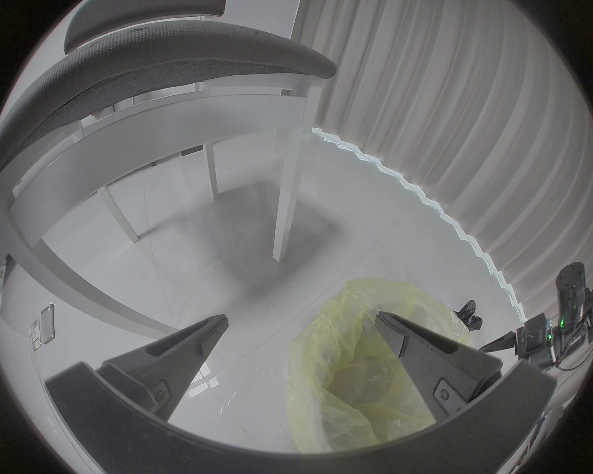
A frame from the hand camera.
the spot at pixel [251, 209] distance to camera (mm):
568
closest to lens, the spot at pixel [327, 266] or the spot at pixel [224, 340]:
spot at pixel [224, 340]
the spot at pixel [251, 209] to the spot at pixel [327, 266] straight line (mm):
332
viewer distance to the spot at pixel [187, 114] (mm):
86
